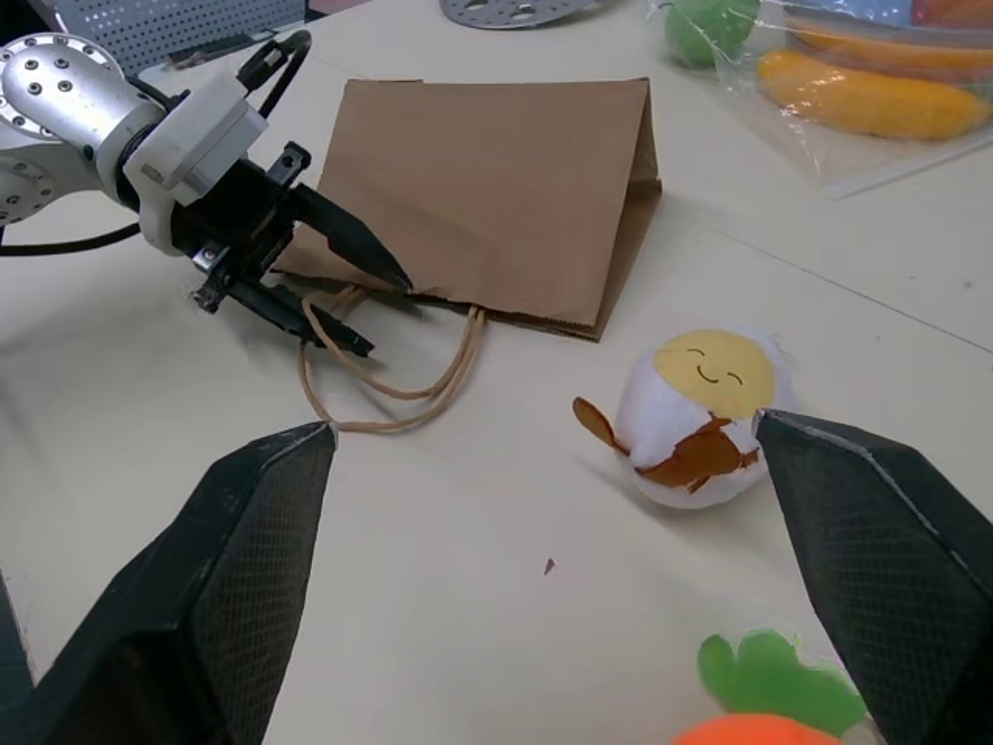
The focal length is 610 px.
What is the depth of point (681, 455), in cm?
21.0
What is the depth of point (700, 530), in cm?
23.3
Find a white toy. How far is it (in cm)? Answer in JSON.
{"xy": [694, 395], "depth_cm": 21.6}
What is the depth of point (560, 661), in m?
0.20
